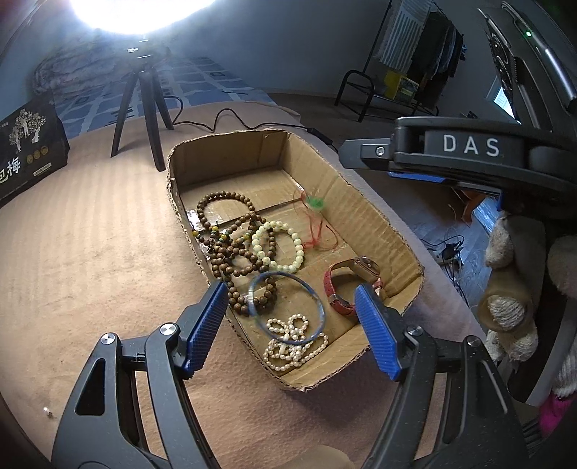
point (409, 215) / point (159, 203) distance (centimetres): 97.8
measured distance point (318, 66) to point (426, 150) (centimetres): 202.6
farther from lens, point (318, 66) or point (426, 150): point (318, 66)
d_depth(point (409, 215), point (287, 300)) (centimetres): 71.4
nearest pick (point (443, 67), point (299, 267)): point (299, 267)
